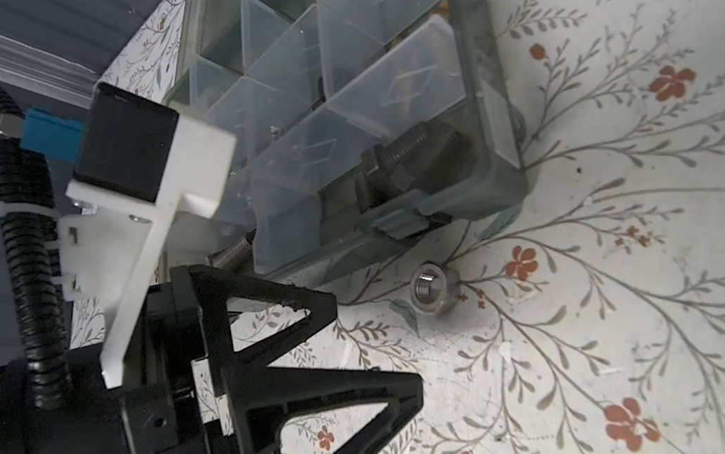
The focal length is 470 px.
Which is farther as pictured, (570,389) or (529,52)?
(529,52)

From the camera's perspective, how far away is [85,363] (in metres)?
0.17

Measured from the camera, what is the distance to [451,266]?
0.24 metres

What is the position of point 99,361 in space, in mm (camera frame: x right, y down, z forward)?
(-95, 46, 174)

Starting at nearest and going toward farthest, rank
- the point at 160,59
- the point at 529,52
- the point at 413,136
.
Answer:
the point at 529,52 < the point at 413,136 < the point at 160,59

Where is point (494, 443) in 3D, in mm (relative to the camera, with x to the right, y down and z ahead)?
(62, 94, 211)

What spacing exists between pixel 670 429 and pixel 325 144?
0.21 m

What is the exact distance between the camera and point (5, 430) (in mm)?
155

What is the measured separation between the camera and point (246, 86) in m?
0.31

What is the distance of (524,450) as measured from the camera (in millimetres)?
200

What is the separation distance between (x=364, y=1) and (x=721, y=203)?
19.7 centimetres

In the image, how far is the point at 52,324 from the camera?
149 mm

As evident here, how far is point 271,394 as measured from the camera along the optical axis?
14.3cm

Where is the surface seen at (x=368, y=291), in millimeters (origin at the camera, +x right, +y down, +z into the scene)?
(4, 37, 285)

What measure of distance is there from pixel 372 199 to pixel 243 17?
157 mm

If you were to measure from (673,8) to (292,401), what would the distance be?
0.670 feet

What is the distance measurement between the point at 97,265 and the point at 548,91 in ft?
0.65

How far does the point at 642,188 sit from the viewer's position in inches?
7.31

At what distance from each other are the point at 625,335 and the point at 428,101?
5.49 inches

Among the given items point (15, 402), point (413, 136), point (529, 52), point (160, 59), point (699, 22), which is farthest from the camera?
point (160, 59)

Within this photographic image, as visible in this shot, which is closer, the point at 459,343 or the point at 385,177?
the point at 459,343

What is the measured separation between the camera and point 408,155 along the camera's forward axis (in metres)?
0.26

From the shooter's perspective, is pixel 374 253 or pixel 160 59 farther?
pixel 160 59
